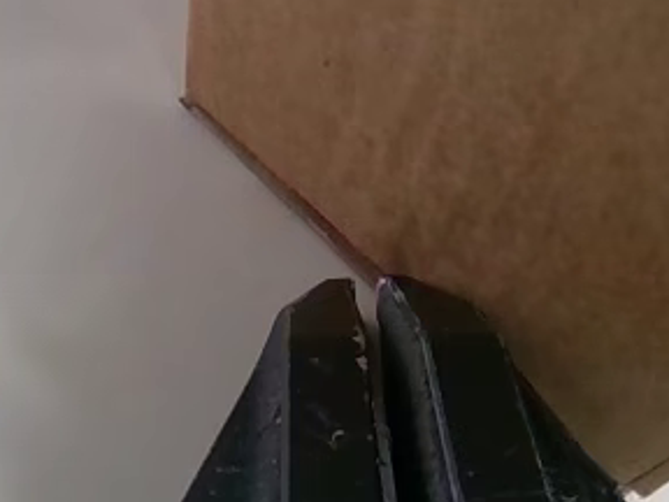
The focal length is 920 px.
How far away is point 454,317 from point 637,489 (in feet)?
0.094

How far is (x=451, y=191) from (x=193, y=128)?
0.041 meters

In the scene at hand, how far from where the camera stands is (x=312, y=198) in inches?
4.09

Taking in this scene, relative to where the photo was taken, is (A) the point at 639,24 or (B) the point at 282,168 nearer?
(A) the point at 639,24

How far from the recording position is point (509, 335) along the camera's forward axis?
8.9 cm

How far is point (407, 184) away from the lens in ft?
0.286

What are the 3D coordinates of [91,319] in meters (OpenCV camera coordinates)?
(-0.027, 0.007, 0.099)

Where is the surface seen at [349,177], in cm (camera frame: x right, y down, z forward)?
(0.1, -0.8, 9.4)

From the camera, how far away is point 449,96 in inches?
2.99

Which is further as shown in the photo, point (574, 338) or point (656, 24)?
point (574, 338)

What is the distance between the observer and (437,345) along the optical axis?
74 millimetres

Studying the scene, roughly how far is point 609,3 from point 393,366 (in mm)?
34

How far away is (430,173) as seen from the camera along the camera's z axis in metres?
0.084

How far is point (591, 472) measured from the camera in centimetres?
6.8

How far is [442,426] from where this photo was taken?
0.221 feet

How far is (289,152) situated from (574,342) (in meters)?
0.037

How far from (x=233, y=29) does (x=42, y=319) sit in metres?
0.037

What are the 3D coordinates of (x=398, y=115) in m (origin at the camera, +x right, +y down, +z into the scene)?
(0.006, -0.012, 0.082)

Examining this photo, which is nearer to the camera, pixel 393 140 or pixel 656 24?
pixel 656 24

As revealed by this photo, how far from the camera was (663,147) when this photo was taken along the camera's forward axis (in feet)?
0.212
